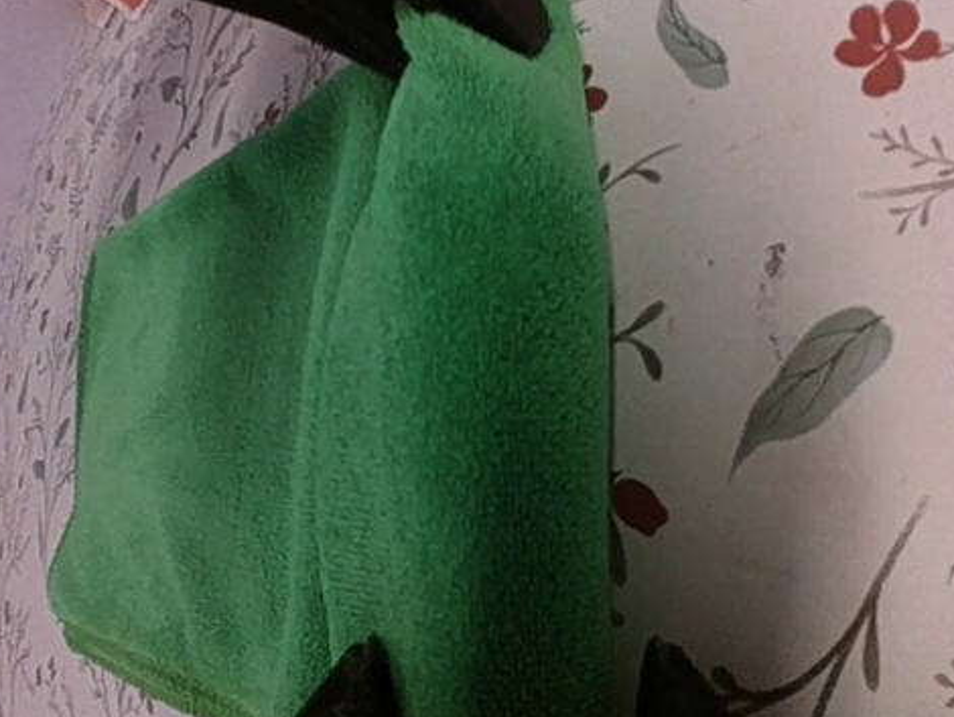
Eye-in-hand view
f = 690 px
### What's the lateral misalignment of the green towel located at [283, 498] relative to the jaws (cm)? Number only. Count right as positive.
-5.1

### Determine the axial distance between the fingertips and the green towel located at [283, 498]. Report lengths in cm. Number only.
5.1

